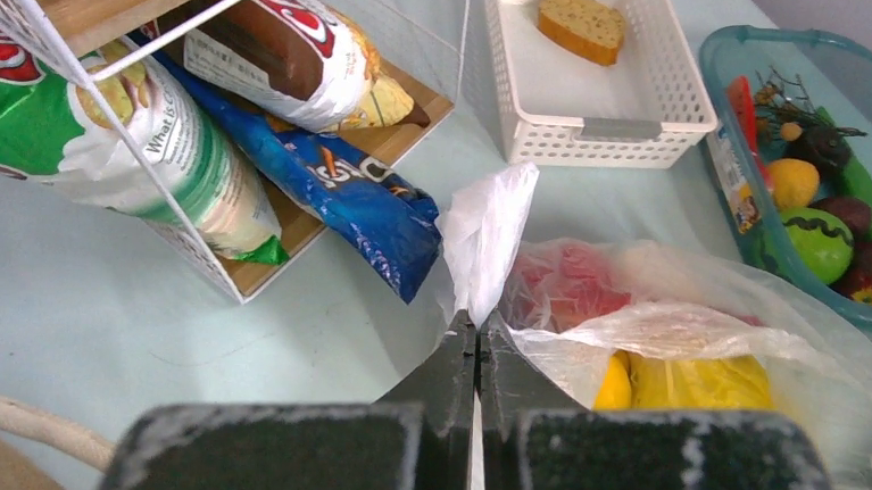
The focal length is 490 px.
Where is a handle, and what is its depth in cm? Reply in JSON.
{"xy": [614, 130], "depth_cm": 46.1}
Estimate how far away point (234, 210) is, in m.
0.361
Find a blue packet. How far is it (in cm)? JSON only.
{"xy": [332, 180], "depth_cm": 36.9}
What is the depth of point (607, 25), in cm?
61.4
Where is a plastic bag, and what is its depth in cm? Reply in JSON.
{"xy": [865, 430], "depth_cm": 29.2}
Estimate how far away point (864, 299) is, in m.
0.451
